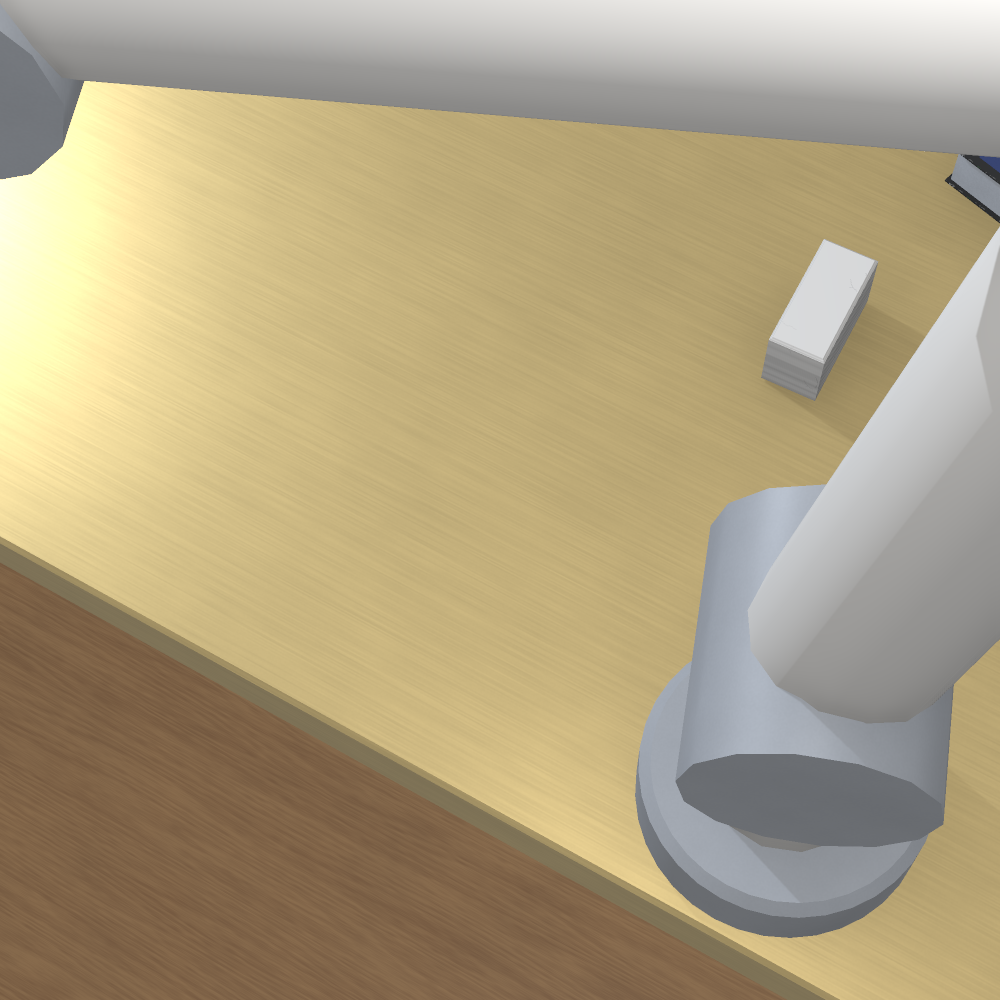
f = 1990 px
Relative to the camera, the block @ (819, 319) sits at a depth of 78.2 cm.
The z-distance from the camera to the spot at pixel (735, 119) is 37.8 cm.
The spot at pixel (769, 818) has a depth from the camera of 61.5 cm.
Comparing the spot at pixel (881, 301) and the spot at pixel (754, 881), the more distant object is the spot at pixel (881, 301).
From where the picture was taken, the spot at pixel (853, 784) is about 57.5 cm away.
